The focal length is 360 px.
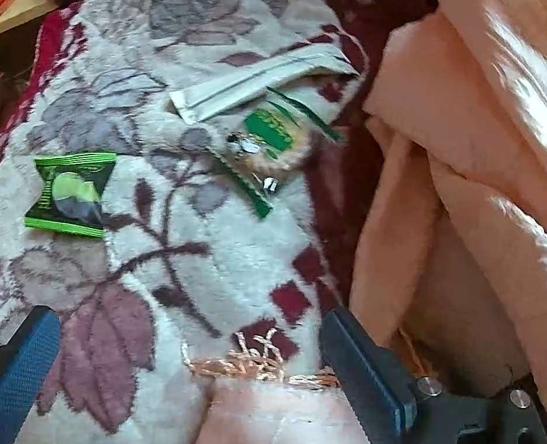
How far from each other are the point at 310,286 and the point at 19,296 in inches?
7.94

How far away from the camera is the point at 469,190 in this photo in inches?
5.80

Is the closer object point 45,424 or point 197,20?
point 45,424

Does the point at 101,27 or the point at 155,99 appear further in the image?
the point at 101,27

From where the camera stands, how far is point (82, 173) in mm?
216

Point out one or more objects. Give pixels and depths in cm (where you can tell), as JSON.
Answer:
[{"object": "clear green-labelled snack", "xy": [267, 146]}, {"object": "beige sachet", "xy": [255, 82], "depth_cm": 26.1}]

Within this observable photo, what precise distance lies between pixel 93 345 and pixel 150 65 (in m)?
0.257

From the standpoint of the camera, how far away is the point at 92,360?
186 mm

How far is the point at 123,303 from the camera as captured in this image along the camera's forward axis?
203 mm

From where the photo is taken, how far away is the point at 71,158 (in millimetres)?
227

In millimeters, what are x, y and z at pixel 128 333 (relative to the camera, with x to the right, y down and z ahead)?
(-84, 68, 195)

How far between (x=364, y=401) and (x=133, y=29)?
0.414 metres

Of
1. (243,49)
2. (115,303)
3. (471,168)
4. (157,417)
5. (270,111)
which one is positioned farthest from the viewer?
(243,49)

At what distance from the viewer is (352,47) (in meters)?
0.313

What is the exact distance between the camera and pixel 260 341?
0.190 metres

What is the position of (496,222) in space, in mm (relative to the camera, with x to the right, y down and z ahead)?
(95, 1, 131)

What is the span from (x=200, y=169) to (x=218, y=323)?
107mm

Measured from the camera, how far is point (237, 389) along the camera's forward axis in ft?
0.541
